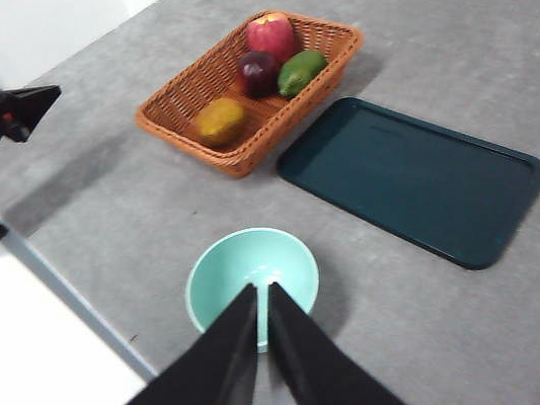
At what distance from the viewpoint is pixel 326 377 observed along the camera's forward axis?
0.08m

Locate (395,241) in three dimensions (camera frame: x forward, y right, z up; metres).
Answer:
(0.475, 0.129, -0.040)

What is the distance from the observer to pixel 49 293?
0.51 meters

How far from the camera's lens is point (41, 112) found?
53.2 cm

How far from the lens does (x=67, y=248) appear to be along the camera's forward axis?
21.37 inches

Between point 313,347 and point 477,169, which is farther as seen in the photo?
point 477,169

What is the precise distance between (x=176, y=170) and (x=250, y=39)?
0.726 feet

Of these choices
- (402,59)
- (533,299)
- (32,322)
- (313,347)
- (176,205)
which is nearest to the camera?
(313,347)

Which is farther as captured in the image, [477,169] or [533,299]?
[477,169]

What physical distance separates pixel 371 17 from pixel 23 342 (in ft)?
2.20

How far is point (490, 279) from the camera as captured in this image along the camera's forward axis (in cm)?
43.3

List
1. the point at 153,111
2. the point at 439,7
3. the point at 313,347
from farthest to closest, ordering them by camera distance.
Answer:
1. the point at 439,7
2. the point at 153,111
3. the point at 313,347

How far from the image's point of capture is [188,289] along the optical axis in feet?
1.36

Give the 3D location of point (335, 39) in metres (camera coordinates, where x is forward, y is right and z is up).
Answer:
(0.633, 0.092, 0.227)

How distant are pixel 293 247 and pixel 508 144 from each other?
0.29 metres

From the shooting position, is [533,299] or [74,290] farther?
[74,290]

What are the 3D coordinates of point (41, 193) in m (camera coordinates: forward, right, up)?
(0.612, -0.309, 0.012)

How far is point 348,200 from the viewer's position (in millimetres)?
513

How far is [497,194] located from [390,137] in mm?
140

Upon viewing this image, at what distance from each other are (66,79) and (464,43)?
25.46 inches

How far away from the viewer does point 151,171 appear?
23.74 inches

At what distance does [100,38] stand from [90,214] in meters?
0.44

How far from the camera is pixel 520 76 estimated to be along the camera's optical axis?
1.962 ft
